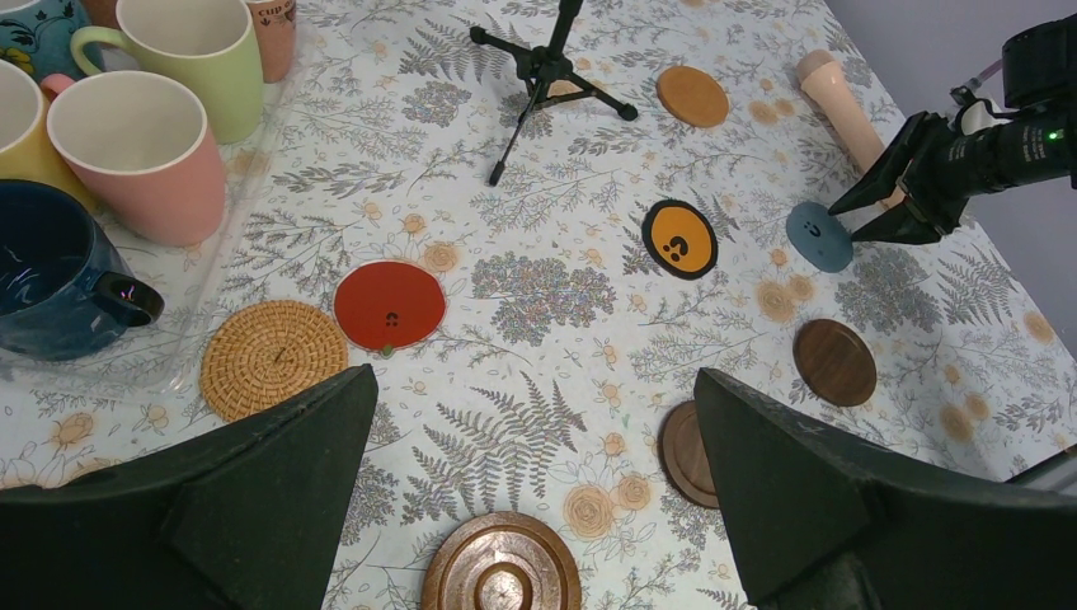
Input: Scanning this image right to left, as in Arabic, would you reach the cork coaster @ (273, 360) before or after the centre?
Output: after
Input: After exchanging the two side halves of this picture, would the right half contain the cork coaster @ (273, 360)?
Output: yes
